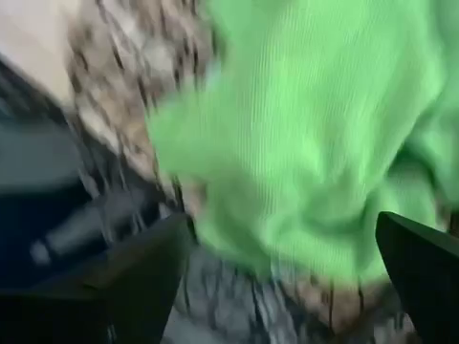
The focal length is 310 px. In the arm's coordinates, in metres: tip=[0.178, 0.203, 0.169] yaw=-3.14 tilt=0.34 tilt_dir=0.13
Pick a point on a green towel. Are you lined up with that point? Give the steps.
Green towel: at (329, 124)
Where the gripper would land: (316, 164)
Gap right in the picture ≈ 0.005 m
Gap up in the picture ≈ 0.020 m
Picture right, in the arm's axes = (cos(yaw), sin(yaw)) = (cos(-3.14), sin(-3.14)) = (-1.000, -0.002)
Picture up, in the arm's axes = (-sin(yaw), cos(yaw)) = (0.002, -1.000)
Move = gap right * picture right + gap up * picture up = 0.005 * (-1.000, -0.002) + 0.020 * (0.002, -1.000) = (-0.005, -0.020) m
Goal = tip + move = (0.178, 0.203) + (-0.005, -0.020) = (0.173, 0.183) m
Length of the move = sqrt((-0.005)^2 + (-0.020)^2) = 0.021 m
Lined up (within 0.02 m)? 0.021 >= 0.02, so no
